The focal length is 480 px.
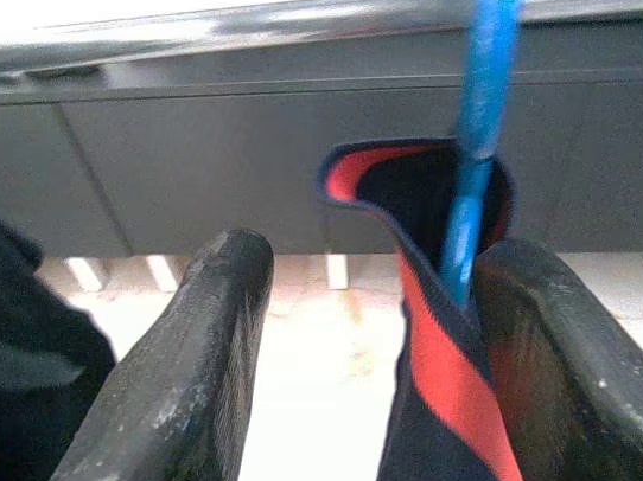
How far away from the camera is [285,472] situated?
2.521 ft

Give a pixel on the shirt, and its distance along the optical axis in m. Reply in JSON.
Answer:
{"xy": [454, 427], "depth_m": 0.093}

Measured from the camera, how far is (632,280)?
0.949 meters

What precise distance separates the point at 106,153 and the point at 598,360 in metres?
0.758

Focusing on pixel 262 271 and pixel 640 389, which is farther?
pixel 262 271

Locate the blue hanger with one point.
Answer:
(478,132)

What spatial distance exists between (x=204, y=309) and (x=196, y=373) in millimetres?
11

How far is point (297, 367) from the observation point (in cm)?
89.9

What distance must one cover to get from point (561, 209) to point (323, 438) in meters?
0.539

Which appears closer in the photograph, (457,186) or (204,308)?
(204,308)

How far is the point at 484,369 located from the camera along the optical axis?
88 mm

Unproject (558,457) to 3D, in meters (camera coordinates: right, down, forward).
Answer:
(0.033, 0.030, 0.064)

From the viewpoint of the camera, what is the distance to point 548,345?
0.066 metres

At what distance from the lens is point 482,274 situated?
0.089 meters

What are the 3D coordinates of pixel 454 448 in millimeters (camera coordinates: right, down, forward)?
(27, 42, 93)

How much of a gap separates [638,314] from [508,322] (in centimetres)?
101.2

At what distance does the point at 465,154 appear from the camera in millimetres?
115

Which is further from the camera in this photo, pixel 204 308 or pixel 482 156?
pixel 482 156

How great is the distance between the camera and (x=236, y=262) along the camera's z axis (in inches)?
3.16
